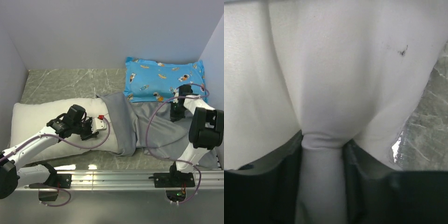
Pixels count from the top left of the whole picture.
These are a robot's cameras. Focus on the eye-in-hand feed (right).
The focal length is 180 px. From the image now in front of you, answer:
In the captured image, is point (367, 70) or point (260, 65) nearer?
point (367, 70)

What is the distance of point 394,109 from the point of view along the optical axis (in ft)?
0.493

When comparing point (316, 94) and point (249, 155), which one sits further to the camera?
point (249, 155)

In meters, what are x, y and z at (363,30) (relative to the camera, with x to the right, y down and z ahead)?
(0.019, -0.057, 0.127)

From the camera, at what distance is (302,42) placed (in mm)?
129

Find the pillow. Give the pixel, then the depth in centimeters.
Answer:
[346,70], 12.9 centimeters

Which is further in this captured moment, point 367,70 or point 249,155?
point 249,155

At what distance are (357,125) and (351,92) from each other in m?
0.025

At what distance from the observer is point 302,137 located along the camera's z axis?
12.6 centimetres

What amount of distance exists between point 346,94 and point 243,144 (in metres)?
0.124

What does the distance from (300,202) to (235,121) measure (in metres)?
0.106

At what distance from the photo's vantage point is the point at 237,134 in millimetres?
182

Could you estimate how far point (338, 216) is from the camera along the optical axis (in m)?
0.124

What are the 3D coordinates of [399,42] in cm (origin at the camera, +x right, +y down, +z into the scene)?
(4.7, -5.1, 13.6)

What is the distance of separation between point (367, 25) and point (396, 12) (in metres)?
0.025

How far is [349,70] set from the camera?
5.10 inches

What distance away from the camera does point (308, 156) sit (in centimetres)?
12.7

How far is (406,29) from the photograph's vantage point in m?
0.135
